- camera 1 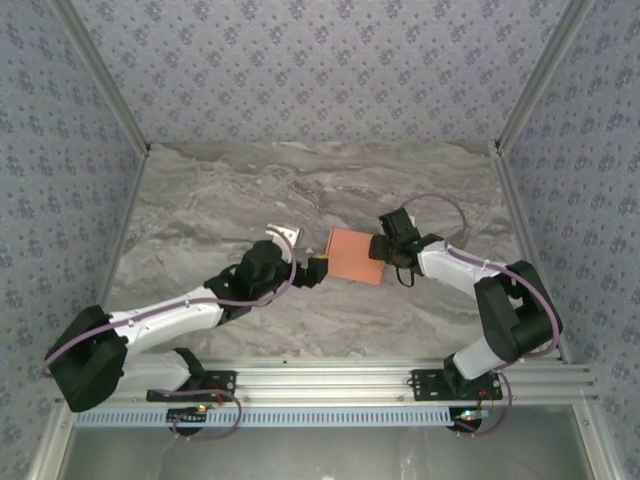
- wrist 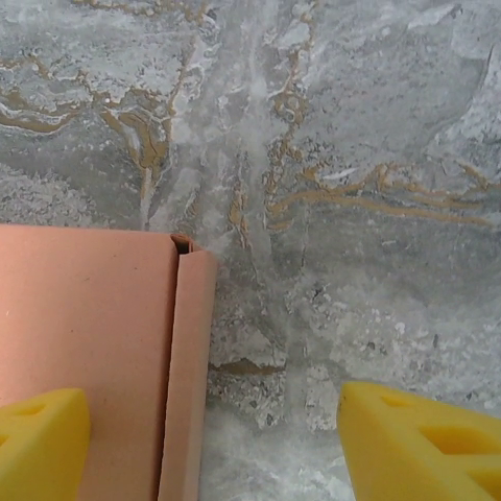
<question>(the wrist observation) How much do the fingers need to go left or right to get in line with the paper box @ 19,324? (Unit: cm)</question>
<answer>4.6cm left</answer>
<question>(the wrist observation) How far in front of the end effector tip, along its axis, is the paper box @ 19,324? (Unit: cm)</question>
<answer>~1.1cm</answer>
